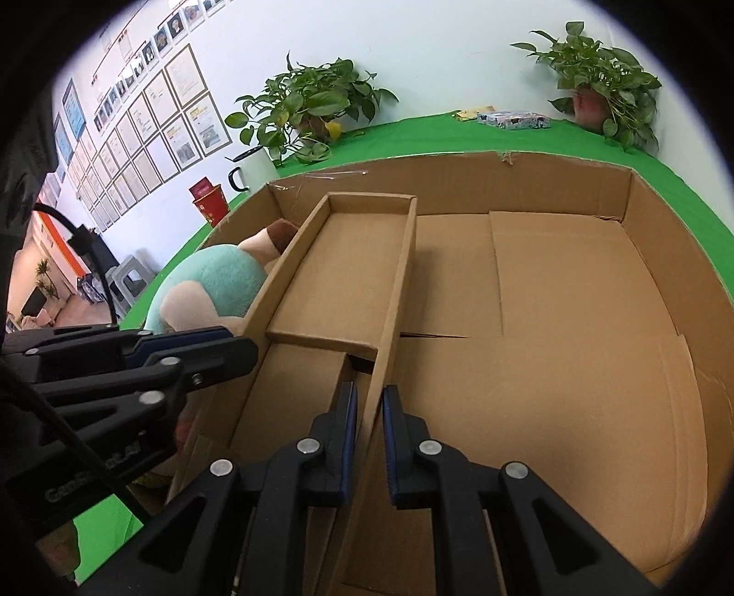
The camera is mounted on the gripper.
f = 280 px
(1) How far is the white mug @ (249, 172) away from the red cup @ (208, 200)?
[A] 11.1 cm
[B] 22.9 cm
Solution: [A]
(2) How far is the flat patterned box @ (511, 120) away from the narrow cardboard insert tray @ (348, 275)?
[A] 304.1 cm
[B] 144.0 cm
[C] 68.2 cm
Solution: [C]
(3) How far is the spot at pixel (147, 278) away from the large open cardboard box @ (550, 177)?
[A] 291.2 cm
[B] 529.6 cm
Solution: [A]
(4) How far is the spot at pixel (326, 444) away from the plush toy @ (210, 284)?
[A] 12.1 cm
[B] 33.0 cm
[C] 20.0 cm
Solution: [A]
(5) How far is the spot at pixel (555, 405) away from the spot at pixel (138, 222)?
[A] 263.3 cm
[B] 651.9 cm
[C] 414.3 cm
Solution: [A]
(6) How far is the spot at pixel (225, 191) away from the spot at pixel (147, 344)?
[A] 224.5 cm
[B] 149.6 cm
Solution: [B]
